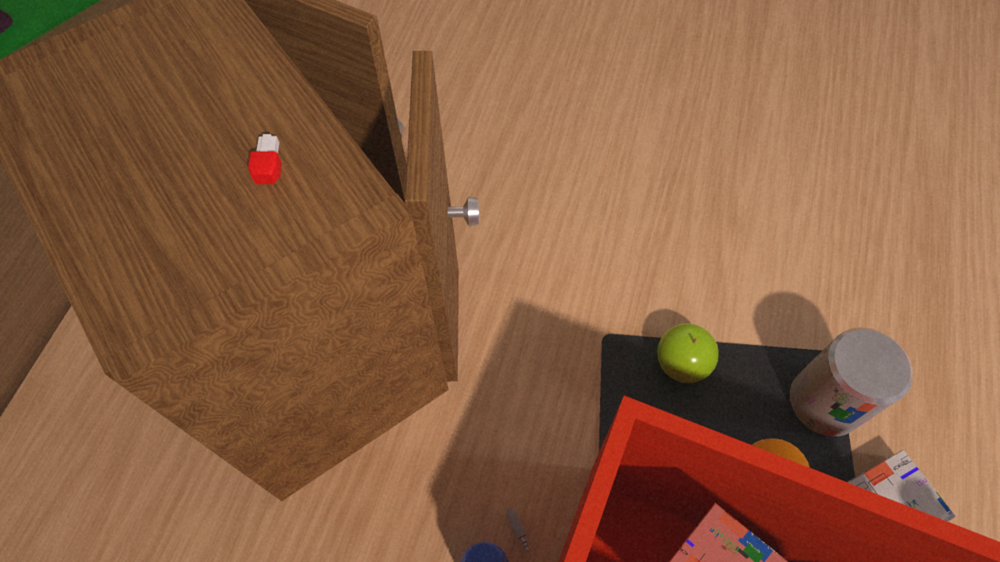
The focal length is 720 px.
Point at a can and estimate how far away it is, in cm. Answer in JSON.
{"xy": [851, 382], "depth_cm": 64.1}
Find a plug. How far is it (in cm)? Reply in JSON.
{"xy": [517, 526], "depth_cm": 68.4}
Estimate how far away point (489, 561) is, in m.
0.577
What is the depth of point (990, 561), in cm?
47.4
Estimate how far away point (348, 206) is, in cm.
46.1
